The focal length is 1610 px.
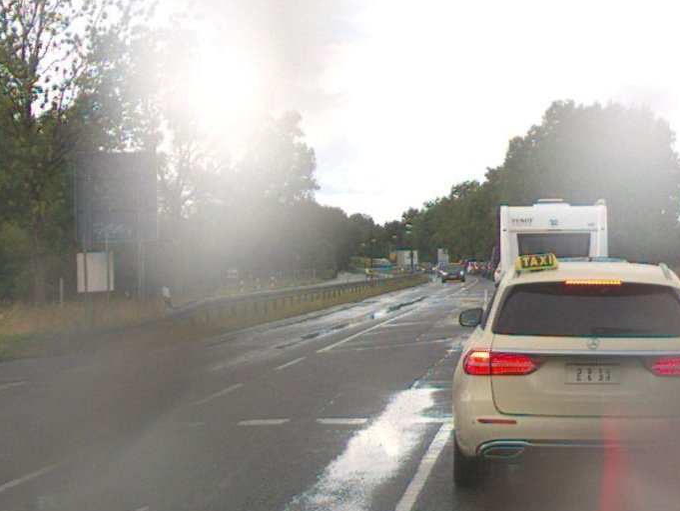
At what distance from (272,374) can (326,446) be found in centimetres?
987

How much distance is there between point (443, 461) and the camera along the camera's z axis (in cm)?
1201

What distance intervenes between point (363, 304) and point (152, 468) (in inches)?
2423

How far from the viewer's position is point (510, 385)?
9893 millimetres

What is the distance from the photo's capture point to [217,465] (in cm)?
1213

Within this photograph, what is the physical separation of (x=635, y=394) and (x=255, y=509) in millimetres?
2411

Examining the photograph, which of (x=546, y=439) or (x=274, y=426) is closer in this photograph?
(x=546, y=439)

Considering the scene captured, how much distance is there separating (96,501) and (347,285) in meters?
69.6

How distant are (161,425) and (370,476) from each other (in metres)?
5.10

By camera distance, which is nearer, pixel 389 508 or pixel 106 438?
pixel 389 508

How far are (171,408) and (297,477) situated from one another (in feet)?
22.6

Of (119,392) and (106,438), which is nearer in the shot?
(106,438)

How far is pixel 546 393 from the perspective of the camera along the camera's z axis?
9818 millimetres

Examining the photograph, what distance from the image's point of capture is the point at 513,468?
32.2 feet

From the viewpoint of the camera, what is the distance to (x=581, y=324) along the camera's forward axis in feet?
32.2

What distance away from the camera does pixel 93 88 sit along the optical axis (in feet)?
176

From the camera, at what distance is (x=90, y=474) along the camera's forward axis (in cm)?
1169

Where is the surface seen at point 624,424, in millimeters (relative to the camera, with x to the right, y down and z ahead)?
(1718, 983, 9680)

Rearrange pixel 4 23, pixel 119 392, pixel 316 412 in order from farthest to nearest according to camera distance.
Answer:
pixel 4 23, pixel 119 392, pixel 316 412

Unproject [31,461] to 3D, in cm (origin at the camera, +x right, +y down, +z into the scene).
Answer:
(-243, 156, 1327)

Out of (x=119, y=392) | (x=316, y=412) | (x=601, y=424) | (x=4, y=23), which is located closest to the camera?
(x=601, y=424)

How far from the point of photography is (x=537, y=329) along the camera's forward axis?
9881mm

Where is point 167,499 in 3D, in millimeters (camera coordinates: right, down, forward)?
(-1058, 1442, 10278)
